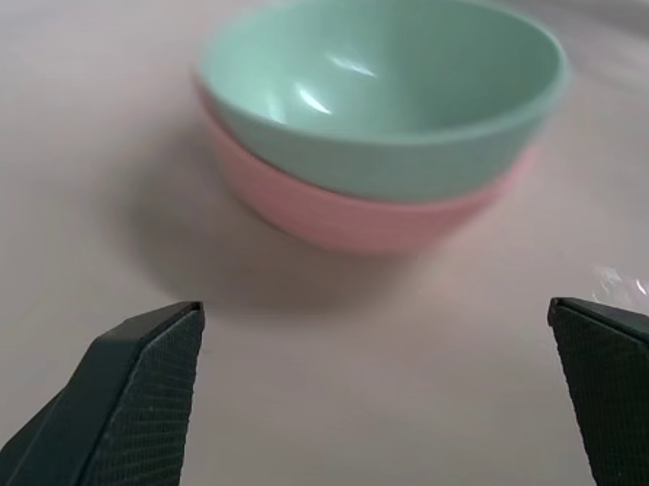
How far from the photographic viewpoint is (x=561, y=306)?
0.10m

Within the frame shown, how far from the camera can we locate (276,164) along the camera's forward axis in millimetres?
193

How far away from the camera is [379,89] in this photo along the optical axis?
27.6cm

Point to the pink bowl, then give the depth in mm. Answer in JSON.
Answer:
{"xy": [347, 206], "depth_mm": 191}

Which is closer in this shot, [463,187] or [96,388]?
[96,388]

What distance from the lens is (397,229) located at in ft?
0.66

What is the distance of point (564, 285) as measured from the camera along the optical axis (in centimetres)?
23.9

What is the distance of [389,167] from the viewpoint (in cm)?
17.8

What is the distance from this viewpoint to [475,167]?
0.622 ft

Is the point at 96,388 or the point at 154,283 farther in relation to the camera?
the point at 154,283

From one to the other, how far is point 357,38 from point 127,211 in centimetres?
13.2

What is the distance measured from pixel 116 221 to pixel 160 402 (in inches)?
6.75

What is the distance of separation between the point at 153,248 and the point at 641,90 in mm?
323

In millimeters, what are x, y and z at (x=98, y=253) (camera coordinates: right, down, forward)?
(-88, 4, 222)

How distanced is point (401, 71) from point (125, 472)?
0.794 feet

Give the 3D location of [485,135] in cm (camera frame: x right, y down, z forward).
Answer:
(5.0, -3.3, 17.9)

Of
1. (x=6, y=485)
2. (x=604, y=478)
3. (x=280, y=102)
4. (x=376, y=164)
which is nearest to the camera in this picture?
(x=6, y=485)

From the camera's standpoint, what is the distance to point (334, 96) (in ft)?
0.90
